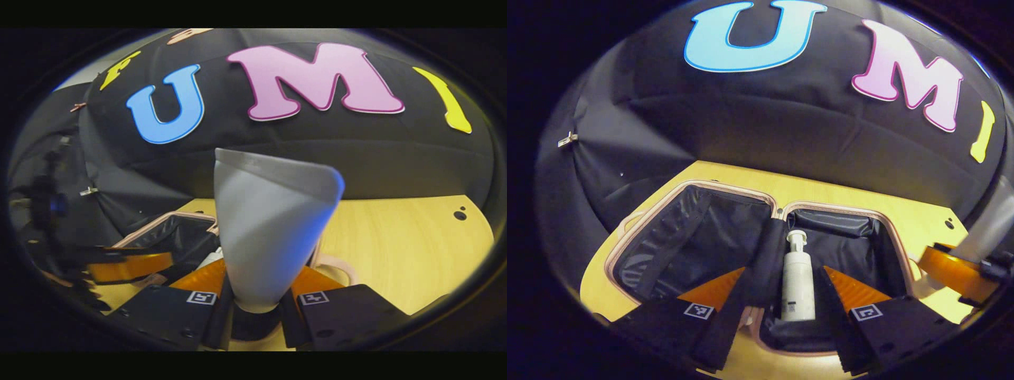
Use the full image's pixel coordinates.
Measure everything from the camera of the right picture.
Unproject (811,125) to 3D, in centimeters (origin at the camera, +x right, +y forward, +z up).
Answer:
(11.2, 35.7, 17.1)

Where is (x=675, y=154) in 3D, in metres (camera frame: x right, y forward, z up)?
(-0.311, 0.544, 0.144)

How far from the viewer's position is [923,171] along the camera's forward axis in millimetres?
343

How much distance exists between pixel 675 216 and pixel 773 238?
7.89 inches

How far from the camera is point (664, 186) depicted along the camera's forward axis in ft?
1.56

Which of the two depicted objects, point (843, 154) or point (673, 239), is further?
point (843, 154)

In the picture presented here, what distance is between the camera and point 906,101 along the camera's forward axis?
0.23m

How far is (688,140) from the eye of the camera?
49.3 cm

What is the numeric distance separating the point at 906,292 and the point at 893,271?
5.7cm

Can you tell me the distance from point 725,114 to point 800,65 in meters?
0.23

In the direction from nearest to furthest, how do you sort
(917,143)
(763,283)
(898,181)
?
(763,283) → (917,143) → (898,181)

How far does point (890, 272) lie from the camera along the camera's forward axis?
0.631 ft

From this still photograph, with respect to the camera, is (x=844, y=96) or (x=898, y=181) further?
(x=898, y=181)

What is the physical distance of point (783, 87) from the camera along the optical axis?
0.29 metres

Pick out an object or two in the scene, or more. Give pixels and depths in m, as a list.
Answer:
- white pump bottle [798,279]: 0.174 m
- open suitcase [697,185]: 0.377 m
- desk [834,192]: 0.477 m

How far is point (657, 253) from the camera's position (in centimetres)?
23.3

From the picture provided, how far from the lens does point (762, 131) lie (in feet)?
1.34

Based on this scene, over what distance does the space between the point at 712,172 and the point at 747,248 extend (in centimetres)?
35.4
